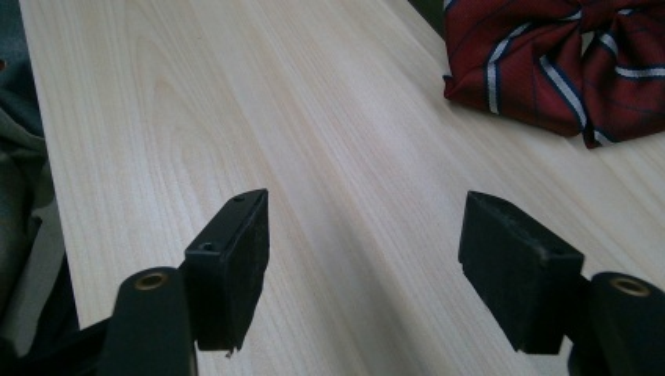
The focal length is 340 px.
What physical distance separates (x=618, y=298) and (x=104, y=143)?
22.3 centimetres

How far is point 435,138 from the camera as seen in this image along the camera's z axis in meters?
0.176

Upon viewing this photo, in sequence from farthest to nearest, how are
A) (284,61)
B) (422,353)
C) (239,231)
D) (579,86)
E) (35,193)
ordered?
(35,193), (284,61), (579,86), (422,353), (239,231)

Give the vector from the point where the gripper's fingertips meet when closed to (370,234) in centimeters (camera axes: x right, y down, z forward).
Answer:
(0.9, 1.5, 4.7)

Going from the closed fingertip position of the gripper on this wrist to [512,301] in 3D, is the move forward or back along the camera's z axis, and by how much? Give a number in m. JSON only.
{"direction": "back", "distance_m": 0.036}

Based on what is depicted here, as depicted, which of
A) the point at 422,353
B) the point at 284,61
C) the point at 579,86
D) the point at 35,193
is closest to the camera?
the point at 422,353

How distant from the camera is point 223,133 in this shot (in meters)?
0.185

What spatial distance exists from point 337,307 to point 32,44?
25.5cm

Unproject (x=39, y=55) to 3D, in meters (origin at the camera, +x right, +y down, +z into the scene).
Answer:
(-0.186, -0.084, 0.216)

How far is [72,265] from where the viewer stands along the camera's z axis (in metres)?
0.162

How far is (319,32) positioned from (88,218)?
0.539ft

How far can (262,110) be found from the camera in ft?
0.620

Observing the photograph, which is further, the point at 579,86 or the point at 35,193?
the point at 35,193

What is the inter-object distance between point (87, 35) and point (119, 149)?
97mm

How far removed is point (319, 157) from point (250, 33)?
99 millimetres

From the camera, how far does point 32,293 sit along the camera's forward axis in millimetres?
213

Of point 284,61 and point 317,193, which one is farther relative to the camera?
point 284,61

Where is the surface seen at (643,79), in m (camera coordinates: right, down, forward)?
(0.149, -0.052, 0.162)

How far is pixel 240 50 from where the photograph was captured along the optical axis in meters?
0.207

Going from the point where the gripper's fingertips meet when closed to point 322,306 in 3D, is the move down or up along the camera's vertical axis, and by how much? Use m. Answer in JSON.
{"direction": "down", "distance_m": 0.045}

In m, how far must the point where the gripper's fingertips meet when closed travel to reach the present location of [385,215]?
0.053

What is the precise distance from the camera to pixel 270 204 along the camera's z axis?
0.168 m

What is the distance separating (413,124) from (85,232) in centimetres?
17.5

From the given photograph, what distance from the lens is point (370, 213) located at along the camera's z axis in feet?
0.534

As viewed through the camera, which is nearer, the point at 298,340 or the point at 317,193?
the point at 298,340

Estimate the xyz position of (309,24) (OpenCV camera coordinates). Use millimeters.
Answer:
(-14, -102, 211)

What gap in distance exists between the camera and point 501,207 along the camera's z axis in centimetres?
8.7
